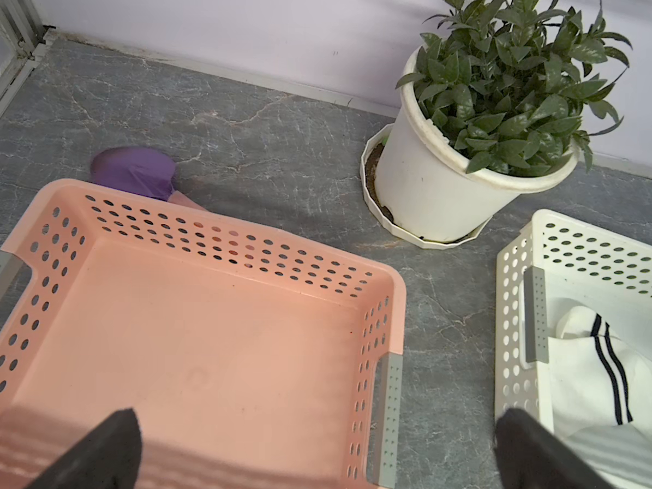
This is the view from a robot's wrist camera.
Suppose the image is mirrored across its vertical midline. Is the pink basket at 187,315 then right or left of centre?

Right

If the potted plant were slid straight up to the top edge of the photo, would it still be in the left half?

No

